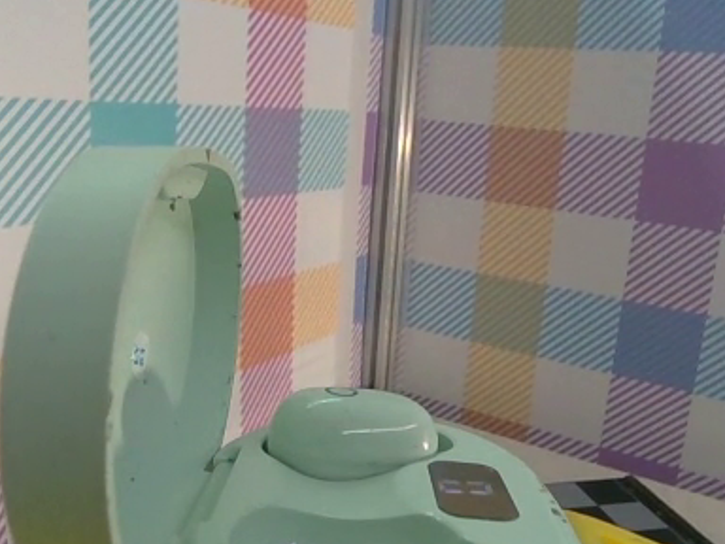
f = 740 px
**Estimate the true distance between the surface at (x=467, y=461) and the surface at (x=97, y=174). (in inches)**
The distance is about 2.1 in.

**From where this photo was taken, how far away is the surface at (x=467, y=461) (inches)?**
3.4 in or so.

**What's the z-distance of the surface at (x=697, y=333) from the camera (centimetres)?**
77.8 cm from the camera.

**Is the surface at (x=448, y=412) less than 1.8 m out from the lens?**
Yes.

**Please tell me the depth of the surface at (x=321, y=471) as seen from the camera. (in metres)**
Somewhere near 0.080 m.

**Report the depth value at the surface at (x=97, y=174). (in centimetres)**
I'd estimate 5.9 cm.

